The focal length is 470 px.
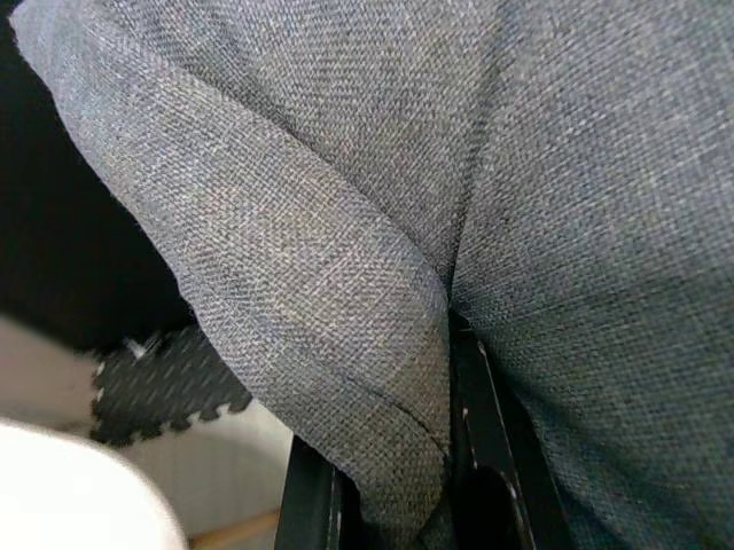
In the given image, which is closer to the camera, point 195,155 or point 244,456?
point 195,155

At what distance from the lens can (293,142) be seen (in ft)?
0.236

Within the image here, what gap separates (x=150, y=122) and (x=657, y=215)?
7.5 centimetres

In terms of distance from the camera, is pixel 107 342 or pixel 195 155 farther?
pixel 107 342

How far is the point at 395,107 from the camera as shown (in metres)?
0.072

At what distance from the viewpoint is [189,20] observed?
0.079 metres

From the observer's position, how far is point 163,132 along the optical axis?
7.4 centimetres

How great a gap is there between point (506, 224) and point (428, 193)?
0.54 inches

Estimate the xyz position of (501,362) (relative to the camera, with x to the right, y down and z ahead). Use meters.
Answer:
(0.021, 0.014, 0.076)

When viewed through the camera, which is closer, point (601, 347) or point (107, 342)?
point (601, 347)

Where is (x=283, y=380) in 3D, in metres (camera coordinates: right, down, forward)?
(-0.011, 0.014, 0.061)

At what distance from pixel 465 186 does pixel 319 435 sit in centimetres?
4.2

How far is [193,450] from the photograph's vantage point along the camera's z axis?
32.55 inches

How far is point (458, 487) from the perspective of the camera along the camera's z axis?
6.4cm

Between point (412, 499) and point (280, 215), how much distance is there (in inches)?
1.69

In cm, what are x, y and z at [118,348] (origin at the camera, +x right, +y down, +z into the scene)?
(-48.2, 14.3, 88.9)

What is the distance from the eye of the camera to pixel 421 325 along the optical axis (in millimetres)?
66

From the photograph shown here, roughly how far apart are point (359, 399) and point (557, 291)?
31 millimetres

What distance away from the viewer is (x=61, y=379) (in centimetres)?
81.6

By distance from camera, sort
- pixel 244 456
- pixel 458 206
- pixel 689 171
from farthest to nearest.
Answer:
pixel 244 456 > pixel 458 206 > pixel 689 171

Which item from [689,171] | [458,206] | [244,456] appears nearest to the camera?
[689,171]

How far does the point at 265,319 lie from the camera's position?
0.062m
